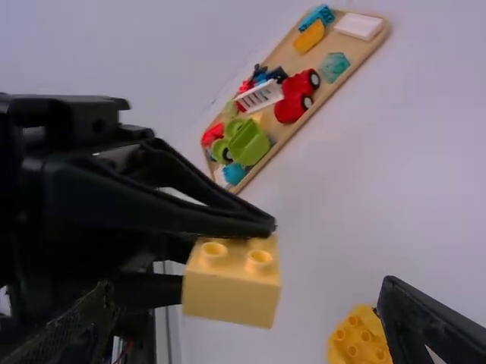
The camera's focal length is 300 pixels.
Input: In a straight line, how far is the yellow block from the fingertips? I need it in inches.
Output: 0.2 in
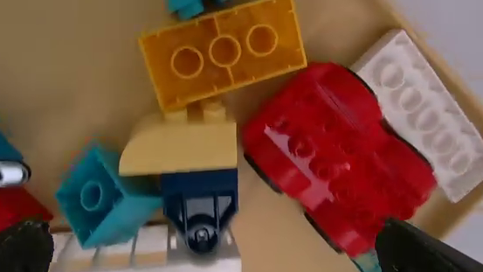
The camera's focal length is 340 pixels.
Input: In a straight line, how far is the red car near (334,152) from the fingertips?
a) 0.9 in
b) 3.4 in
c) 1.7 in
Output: b) 3.4 in
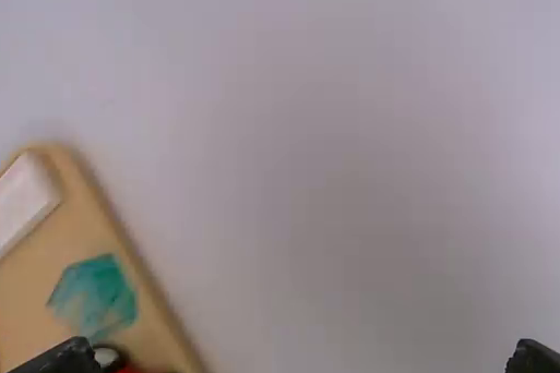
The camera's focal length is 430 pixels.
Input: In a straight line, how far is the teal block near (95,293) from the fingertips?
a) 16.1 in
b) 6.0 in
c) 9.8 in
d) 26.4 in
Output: b) 6.0 in
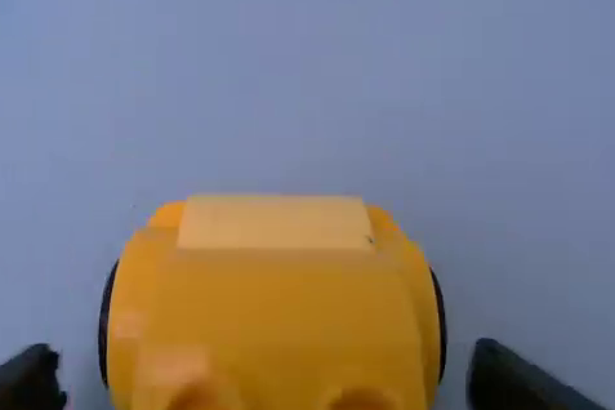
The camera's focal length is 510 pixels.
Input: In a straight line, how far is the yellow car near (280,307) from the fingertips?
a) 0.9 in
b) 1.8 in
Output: a) 0.9 in
